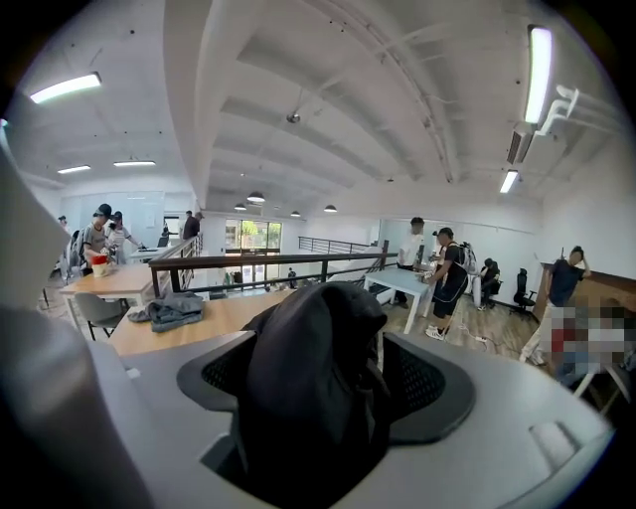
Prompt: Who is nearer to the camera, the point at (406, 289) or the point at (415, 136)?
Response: The point at (406, 289), by the look of it.

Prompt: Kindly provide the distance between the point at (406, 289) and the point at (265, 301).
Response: 1.55 m or so.

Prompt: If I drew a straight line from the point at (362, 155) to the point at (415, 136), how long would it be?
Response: About 1.76 m.

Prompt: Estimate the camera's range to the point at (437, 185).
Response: I'd estimate 3.92 m.

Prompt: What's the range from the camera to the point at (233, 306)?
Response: Roughly 0.87 m from the viewpoint.

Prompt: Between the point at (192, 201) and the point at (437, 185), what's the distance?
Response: Around 8.38 m, point to point.

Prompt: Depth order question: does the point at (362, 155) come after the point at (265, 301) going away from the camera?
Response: yes

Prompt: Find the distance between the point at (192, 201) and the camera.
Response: About 4.19 m.

